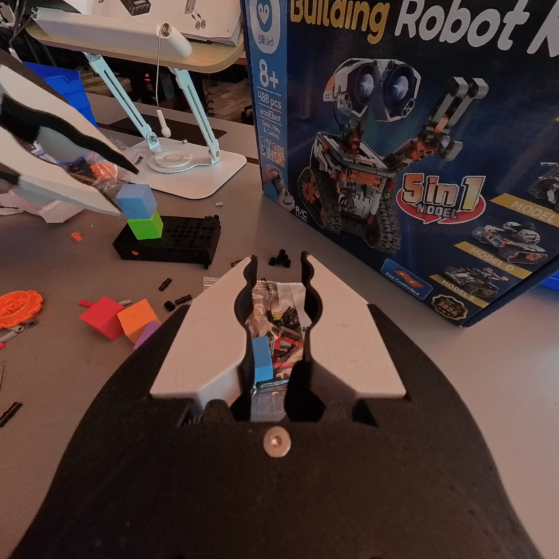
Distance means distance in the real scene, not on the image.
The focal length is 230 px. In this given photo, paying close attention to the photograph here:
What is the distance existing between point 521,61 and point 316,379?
18.3 cm

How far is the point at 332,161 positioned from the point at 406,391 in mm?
230

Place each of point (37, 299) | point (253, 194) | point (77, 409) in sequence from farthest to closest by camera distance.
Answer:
point (253, 194)
point (37, 299)
point (77, 409)

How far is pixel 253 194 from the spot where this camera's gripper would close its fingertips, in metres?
0.26

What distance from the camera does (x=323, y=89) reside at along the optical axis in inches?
7.99

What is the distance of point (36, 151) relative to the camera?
1.222ft

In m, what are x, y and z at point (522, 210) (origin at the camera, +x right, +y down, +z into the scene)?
(0.153, -0.043, 0.147)

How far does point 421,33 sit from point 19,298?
0.38 m

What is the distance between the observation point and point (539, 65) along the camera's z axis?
113mm

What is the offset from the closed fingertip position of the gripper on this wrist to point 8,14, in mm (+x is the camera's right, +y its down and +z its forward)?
(-2293, -2226, 1828)

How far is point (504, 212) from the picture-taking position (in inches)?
6.10

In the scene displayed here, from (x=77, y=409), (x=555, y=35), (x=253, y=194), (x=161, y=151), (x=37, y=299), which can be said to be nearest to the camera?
(x=555, y=35)

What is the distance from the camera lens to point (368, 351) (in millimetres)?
74

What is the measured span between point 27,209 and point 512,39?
48.3cm

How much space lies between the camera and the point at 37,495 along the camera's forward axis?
0.482 feet

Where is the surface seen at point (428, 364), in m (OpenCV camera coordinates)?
(0.045, 0.026, 0.070)

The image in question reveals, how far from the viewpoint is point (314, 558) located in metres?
0.04

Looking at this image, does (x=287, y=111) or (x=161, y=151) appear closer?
(x=287, y=111)

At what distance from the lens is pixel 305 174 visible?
278 mm

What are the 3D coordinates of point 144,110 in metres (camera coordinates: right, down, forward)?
(-0.347, -0.435, 0.604)

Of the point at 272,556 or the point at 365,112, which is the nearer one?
the point at 272,556

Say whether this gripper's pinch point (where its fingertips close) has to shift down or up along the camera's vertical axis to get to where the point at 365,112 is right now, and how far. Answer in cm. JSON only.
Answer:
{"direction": "up", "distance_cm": 11.8}

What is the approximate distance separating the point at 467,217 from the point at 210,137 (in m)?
0.38

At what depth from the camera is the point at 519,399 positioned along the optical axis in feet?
0.64

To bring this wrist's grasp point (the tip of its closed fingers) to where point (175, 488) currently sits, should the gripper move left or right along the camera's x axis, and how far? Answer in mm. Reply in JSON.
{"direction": "left", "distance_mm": 19}

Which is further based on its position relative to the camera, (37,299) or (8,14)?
(8,14)

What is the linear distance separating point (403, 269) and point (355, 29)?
19.7cm
